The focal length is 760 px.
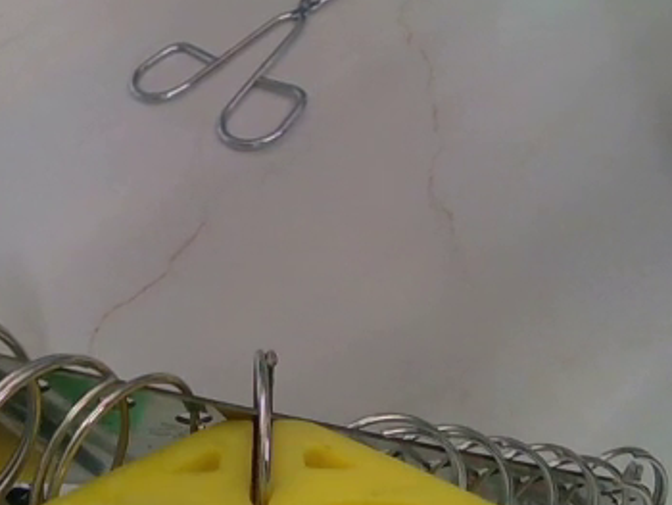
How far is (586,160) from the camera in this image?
342 mm

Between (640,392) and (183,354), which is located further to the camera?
(183,354)

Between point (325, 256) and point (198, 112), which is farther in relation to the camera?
point (198, 112)

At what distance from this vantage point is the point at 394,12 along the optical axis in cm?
41.5

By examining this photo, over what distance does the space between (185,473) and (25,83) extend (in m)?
0.389

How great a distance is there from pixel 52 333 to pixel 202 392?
0.243ft

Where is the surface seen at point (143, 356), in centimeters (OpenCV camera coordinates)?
(-7.8, 4.2, 30.3)

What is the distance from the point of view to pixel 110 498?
74 mm

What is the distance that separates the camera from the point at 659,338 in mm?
290

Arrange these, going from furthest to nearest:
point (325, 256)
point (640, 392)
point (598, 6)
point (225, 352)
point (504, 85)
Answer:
point (598, 6)
point (504, 85)
point (325, 256)
point (225, 352)
point (640, 392)

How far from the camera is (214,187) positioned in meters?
0.353

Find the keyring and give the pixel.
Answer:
[264,396]

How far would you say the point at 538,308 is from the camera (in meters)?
0.301

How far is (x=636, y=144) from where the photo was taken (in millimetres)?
345

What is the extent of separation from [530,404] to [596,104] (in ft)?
0.511

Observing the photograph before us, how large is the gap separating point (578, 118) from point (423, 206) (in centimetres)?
8.8

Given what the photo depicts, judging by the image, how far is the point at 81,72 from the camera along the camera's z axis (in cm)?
41.4

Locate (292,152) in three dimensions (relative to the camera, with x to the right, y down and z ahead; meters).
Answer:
(-0.021, -0.048, 0.360)
